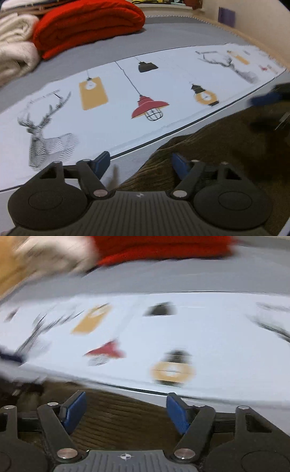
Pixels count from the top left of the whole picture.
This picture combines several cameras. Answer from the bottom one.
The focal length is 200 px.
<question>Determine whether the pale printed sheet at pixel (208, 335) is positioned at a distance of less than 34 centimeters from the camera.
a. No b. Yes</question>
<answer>b. Yes</answer>
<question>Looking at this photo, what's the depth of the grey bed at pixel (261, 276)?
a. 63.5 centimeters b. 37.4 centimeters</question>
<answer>b. 37.4 centimeters</answer>
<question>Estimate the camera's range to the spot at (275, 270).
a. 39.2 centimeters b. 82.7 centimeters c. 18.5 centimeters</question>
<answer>a. 39.2 centimeters</answer>
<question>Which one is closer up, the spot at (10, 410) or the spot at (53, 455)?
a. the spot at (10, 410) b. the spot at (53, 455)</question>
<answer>b. the spot at (53, 455)</answer>
